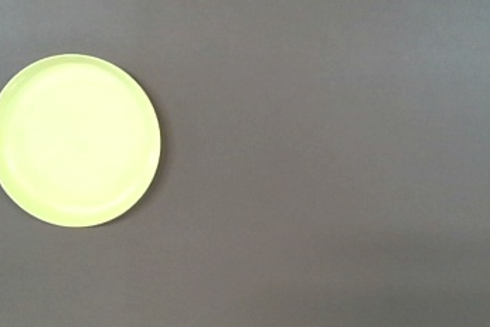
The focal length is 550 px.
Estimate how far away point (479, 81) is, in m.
0.592
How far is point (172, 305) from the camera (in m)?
0.623
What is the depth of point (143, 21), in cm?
58.6
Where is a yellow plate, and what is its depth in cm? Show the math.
Location: (75, 138)
Edge pixels: (74, 54), (74, 225)
Apparent span = 225 - 54 = 171 px
Real span ~ 18.6 cm
Depth = focal length * real span / apparent span = 550 * 18.6 / 171 = 59.8 cm
